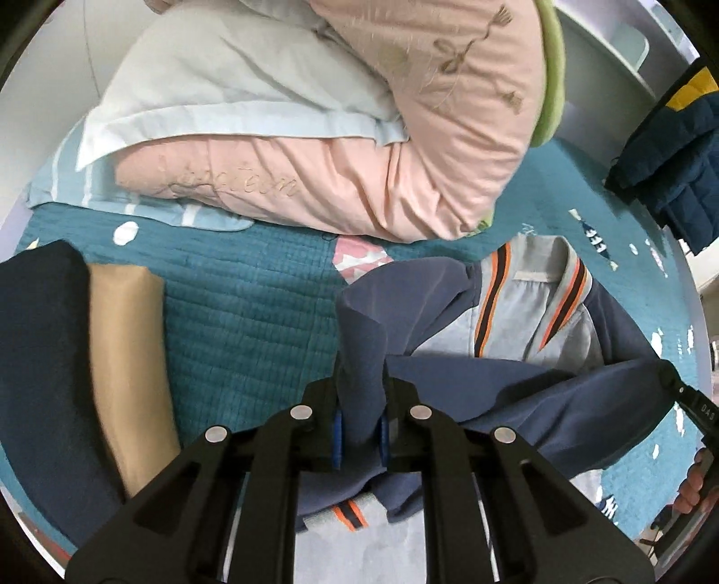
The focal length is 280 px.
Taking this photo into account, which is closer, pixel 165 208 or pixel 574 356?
pixel 574 356

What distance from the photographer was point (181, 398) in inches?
8.36

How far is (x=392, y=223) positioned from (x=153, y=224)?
0.301 metres

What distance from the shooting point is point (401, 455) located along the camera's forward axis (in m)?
0.064

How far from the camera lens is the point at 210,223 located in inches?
11.31

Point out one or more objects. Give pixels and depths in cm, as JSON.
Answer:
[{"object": "navy jacket", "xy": [472, 395], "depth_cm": 17.6}]

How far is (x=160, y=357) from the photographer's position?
19.7 centimetres

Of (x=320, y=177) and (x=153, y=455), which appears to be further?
(x=320, y=177)

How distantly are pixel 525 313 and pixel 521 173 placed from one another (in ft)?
1.333

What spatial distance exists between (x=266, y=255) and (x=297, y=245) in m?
0.036

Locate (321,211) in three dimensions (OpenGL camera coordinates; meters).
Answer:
(-0.037, 0.077, -0.263)

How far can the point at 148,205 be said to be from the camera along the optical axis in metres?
0.277

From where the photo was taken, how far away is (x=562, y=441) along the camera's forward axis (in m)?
0.181

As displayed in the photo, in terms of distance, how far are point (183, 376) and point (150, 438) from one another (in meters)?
0.079

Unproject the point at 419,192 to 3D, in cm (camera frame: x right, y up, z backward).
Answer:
(5.5, 8.9, -23.8)

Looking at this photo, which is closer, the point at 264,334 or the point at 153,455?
the point at 153,455

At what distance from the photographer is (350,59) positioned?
0.187m

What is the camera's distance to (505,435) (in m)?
0.063
